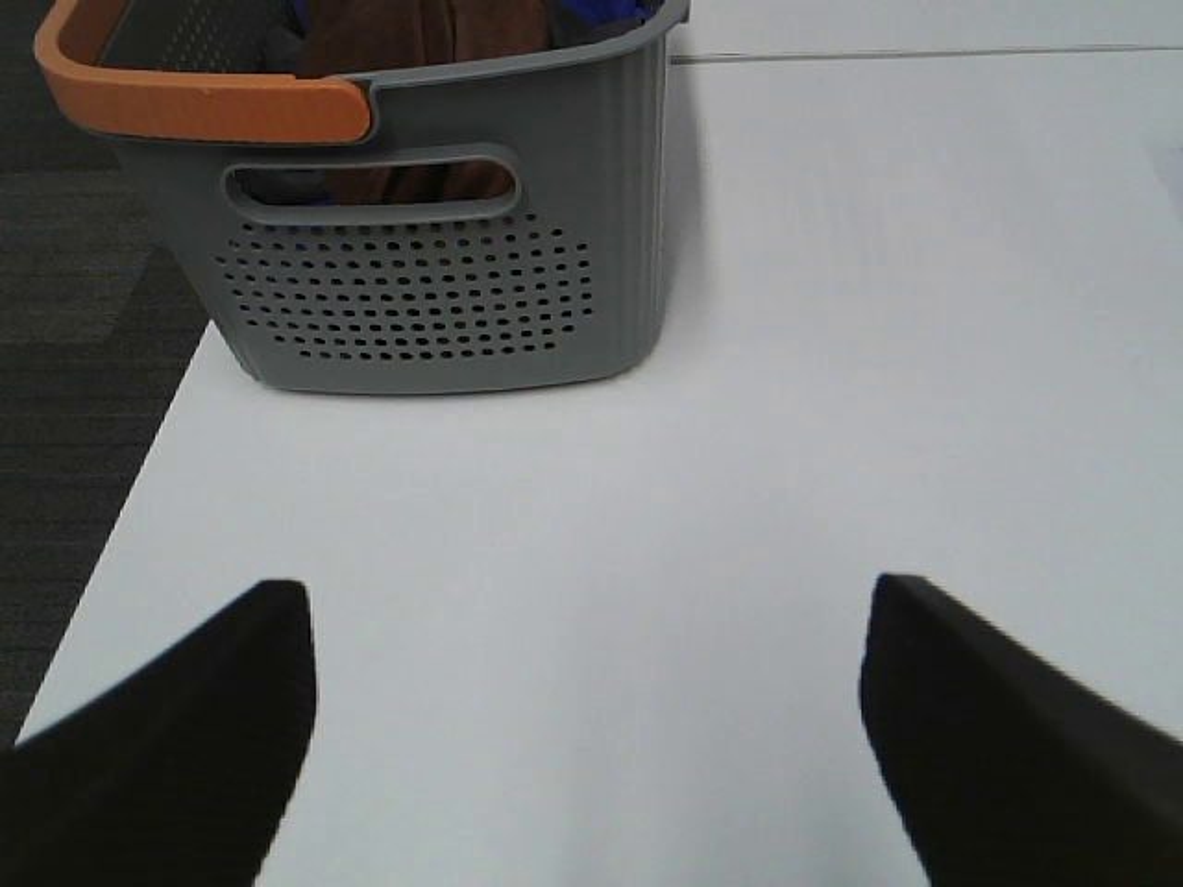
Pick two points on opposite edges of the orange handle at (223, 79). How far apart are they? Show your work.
Physical size ≈ 12.5 cm
Endpoints: (36, 58), (365, 95)
Size in the image = √((365 − 36)² + (95 − 58)²) = 331 px
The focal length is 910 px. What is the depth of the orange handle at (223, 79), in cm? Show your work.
Distance from the camera = focal length × physical size ÷ size in the image = 910 × 12.5 ÷ 331 = 34.4 cm
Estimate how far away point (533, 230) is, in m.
0.389
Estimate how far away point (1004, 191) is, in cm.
56.5
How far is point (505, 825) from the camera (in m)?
0.345
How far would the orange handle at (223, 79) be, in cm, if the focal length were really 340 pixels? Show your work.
Distance from the camera = focal length × physical size ÷ size in the image = 340 × 12.5 ÷ 331 = 12.8 cm
